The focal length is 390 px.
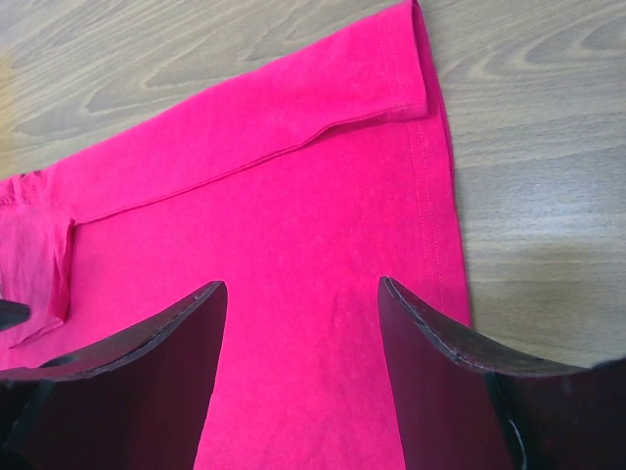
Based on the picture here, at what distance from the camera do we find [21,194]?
0.477 m

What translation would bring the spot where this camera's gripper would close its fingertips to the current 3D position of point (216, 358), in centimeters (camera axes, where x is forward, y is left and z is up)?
(-1.8, 2.8, -2.2)

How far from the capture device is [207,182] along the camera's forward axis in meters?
0.331

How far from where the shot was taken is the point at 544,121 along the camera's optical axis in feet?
0.682

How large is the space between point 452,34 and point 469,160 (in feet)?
0.258

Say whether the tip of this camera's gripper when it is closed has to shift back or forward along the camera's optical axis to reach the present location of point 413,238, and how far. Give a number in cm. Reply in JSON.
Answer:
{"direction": "forward", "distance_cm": 9.2}

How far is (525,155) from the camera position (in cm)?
21.2

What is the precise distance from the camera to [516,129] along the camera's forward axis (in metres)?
0.214

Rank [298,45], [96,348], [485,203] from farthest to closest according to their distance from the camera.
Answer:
[298,45]
[485,203]
[96,348]

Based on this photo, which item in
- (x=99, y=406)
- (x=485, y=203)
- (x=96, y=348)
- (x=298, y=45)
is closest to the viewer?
(x=99, y=406)

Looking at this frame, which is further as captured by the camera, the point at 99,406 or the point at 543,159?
the point at 543,159

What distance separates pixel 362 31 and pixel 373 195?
105mm

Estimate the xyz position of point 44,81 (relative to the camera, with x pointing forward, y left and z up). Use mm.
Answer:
(491, 348, 201)

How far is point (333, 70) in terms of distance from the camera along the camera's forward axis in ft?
0.839

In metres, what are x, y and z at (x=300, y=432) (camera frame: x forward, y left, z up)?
(0.280, 0.010, -0.141)

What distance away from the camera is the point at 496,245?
0.218 meters

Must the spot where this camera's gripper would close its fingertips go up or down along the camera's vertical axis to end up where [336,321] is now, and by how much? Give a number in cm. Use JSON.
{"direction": "down", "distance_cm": 3.8}

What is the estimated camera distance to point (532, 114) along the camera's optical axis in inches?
8.29

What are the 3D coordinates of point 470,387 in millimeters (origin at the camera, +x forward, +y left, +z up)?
(62, -25, -24)

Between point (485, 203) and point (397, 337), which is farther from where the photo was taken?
point (485, 203)

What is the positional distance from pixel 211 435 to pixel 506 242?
27.6 centimetres

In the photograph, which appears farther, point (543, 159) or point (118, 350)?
point (543, 159)

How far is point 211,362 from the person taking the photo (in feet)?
0.420

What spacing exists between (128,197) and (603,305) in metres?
0.390

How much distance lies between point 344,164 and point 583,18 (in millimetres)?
151

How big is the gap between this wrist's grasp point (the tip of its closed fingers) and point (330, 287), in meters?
0.123

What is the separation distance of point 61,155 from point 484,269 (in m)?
0.489
